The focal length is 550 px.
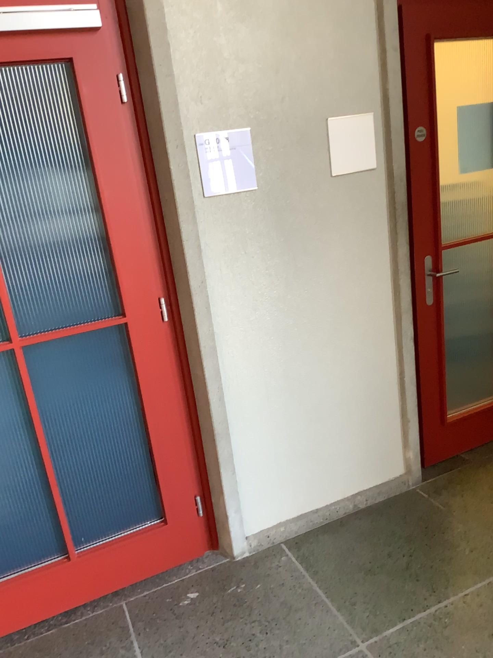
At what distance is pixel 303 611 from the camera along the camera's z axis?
200 cm

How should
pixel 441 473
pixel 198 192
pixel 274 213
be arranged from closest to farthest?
pixel 198 192, pixel 274 213, pixel 441 473

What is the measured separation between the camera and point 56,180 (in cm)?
185

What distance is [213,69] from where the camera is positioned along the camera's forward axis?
6.23ft

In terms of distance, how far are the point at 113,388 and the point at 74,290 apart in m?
0.39

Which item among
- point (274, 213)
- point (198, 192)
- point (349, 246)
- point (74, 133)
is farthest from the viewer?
point (349, 246)

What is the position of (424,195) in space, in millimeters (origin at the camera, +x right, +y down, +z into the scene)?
(794, -562, 2430)

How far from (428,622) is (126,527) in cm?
118

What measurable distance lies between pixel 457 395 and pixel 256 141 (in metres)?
1.67

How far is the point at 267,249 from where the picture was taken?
2.12 meters

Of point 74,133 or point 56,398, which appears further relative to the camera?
point 56,398

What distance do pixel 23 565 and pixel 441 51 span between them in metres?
2.70

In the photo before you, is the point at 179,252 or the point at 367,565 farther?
the point at 367,565

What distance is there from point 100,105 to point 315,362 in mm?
1290

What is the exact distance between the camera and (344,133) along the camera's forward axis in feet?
7.05

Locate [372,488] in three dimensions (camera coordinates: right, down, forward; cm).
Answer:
(60, 79, 258)

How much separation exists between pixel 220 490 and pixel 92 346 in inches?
31.7

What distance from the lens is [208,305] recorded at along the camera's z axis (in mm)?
2062

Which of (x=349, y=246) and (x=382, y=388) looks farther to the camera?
(x=382, y=388)

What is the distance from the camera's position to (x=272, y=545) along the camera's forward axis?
7.74ft

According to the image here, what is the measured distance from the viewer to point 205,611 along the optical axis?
6.76 feet

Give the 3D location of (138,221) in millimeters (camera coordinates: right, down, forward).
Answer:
(-387, -365, 1979)

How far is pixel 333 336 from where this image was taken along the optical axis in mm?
2330
